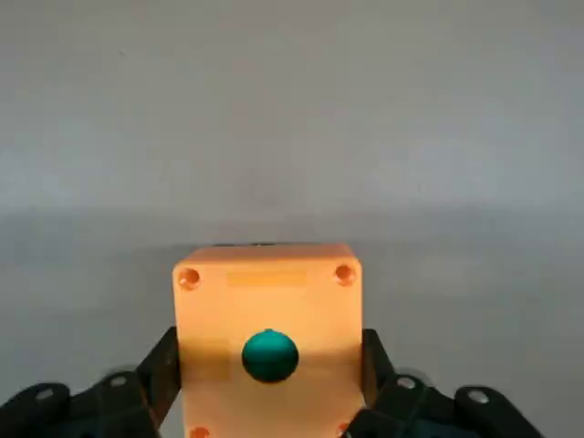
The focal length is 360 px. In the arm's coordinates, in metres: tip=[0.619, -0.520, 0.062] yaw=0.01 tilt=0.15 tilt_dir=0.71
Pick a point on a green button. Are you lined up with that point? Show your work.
Green button: at (269, 355)
Spot straight below the gripper: (274, 338)
Gap right in the image ≈ -0.003 m
Gap up in the image ≈ -0.001 m
Image right, in the arm's axes = (cos(yaw), sin(yaw)) = (cos(0.01), sin(0.01)) = (1.000, 0.010)
Image up, in the arm's axes = (-sin(yaw), cos(yaw)) = (-0.010, 1.000)
Move = gap right × image right + gap up × image up = -0.003 × (1.000, 0.010) + (-0.001) × (-0.010, 1.000) = (-0.003, -0.001) m
Target = tip + move = (0.619, -0.520) + (-0.003, -0.001) = (0.616, -0.521) m
Distance to move = √((-0.003)² + (-0.001)²) = 0.003 m
Lined up (within 0.02 m)? 0.003 < 0.02, so yes
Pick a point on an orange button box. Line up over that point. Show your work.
Orange button box: at (267, 300)
Spot straight below the gripper: (274, 338)
Gap right in the image ≈ -0.004 m
Gap up in the image ≈ 0.021 m
Image right, in the arm's axes = (cos(yaw), sin(yaw)) = (cos(0.01), sin(0.01)) = (1.000, 0.010)
Image up, in the arm's axes = (-sin(yaw), cos(yaw)) = (-0.010, 1.000)
Move = gap right × image right + gap up × image up = -0.004 × (1.000, 0.010) + 0.021 × (-0.010, 1.000) = (-0.004, 0.021) m
Target = tip + move = (0.619, -0.520) + (-0.004, 0.021) = (0.615, -0.499) m
Distance to move = √((-0.004)² + 0.021²) = 0.021 m
Already lined up (within 0.02 m)? 0.021 ≥ 0.02, so no
